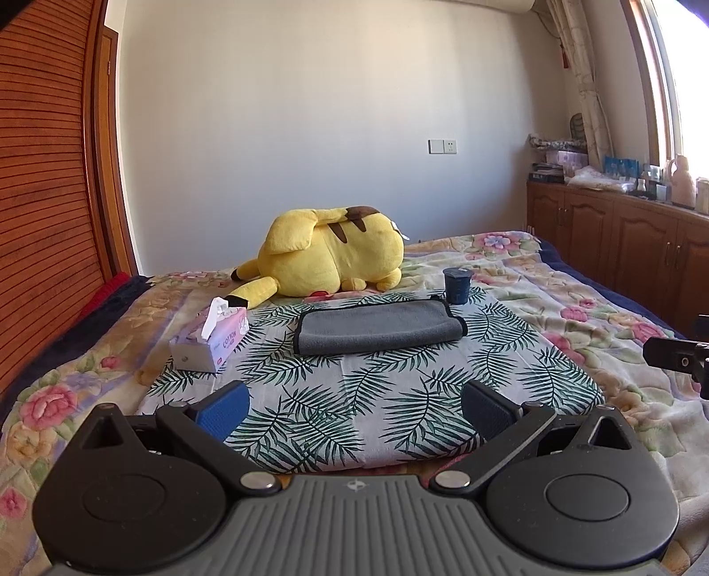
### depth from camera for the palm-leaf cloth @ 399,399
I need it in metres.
0.41 meters

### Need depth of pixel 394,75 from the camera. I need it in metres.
1.48 meters

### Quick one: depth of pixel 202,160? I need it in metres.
1.54 meters

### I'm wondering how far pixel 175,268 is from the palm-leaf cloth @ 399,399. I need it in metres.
1.82 meters

